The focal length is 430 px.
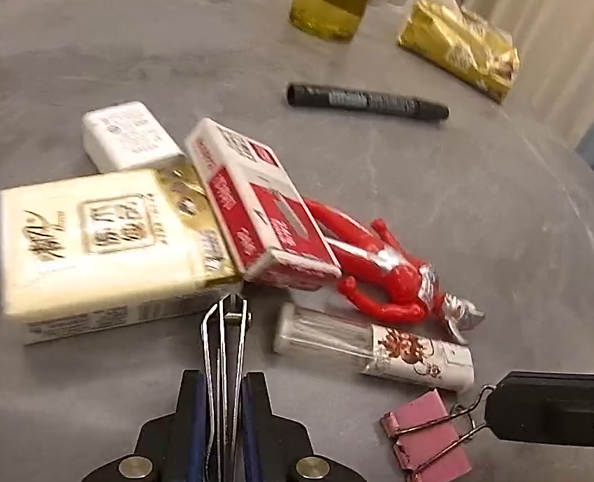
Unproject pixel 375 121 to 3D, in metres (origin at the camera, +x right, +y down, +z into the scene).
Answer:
(0.055, -0.081, 0.284)

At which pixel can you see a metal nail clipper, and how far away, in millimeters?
(225, 350), 131 millimeters

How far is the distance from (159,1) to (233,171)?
11.82 inches

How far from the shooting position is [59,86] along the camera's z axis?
0.701 ft

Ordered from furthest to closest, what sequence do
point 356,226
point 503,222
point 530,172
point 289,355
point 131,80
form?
point 530,172 → point 503,222 → point 131,80 → point 356,226 → point 289,355

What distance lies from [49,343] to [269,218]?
0.083 m

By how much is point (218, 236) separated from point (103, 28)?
0.245 m

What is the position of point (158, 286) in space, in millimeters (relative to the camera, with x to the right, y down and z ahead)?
(-41, 13, 122)

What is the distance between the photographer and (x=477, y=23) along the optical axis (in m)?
0.424

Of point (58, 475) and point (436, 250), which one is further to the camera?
point (436, 250)

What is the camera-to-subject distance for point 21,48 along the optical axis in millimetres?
234

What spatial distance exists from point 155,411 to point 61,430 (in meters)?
0.030

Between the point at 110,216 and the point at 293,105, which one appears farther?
the point at 293,105

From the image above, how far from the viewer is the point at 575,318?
0.732 feet

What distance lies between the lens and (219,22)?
1.094 ft

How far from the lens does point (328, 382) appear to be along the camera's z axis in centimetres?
14.6

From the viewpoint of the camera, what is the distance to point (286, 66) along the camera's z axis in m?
0.303

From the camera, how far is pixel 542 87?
1425 millimetres
